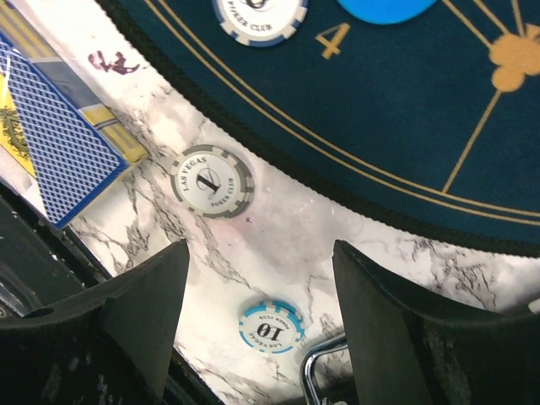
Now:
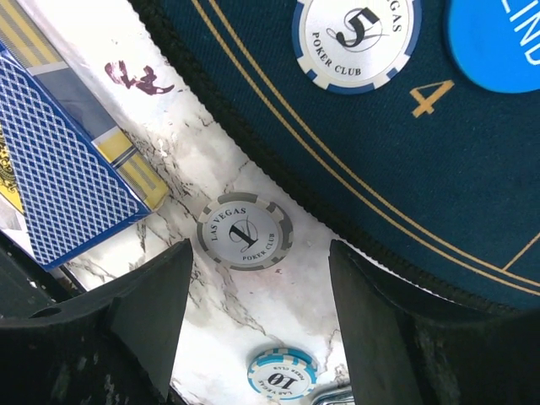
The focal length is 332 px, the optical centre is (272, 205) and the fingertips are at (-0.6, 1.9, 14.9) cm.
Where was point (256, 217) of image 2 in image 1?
[215, 164]
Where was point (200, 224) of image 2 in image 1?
[172, 176]
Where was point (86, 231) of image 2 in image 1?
[83, 188]
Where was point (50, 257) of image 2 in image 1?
[58, 216]
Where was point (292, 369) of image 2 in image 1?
[276, 317]
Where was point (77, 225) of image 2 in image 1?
[75, 184]
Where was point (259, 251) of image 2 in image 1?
[223, 196]
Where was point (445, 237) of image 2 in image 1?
[381, 165]
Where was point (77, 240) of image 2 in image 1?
[77, 197]
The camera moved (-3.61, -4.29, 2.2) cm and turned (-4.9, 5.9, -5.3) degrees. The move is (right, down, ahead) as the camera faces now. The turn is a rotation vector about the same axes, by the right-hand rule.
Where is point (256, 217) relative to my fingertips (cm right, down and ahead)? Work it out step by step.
Same point in image 1: (215, 164)
Lens distortion: small
Without the rotation = (215, 164) rotated by (4.9, -5.9, 5.3) degrees = (183, 127)
Disparity in y = 127 - 217 = -90 px
Pixels from centre = 127 - 205 = -78 px
Depth = (focal length · move down - pixels from centre · move ahead) / disparity = (332 · (-4.29) - (-78) · 2.2) / (-90) = (-1424.28 - (-171.6)) / (-90) = -1252.68 / (-90) = 13.9 cm
Right of the camera = (x - centre x) · depth / focal length = (256 - 272) · 13.9 / 332 = -0.7 cm
Down from the camera = (y - centre y) · depth / focal length = (217 - 205) · 13.9 / 332 = 0.5 cm
Offset = (right, down, depth) - fingertips = (-0.7, 0.5, 13.9) - (-0.6, 1.9, 14.9) = (-0.1, -1.4, -1.0) cm
Between the fingers? maybe
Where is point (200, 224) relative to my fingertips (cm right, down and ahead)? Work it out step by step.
Same point in image 1: (172, 176)
Lens distortion: small
Without the rotation = (172, 176) rotated by (4.9, -5.9, 5.3) degrees = (137, 134)
Disparity in y = 134 - 224 = -90 px
Pixels from centre = 134 - 205 = -71 px
Depth = (focal length · move down - pixels from centre · move ahead) / disparity = (332 · (-4.29) - (-71) · 2.2) / (-90) = (-1424.28 - (-156.2)) / (-90) = -1268.08 / (-90) = 14.1 cm
Right of the camera = (x - centre x) · depth / focal length = (200 - 272) · 14.1 / 332 = -3.1 cm
Down from the camera = (y - centre y) · depth / focal length = (224 - 205) · 14.1 / 332 = 0.8 cm
Offset = (right, down, depth) - fingertips = (-3.1, 0.8, 14.1) - (-0.6, 1.9, 14.9) = (-2.5, -1.1, -0.8) cm
Between the fingers? maybe
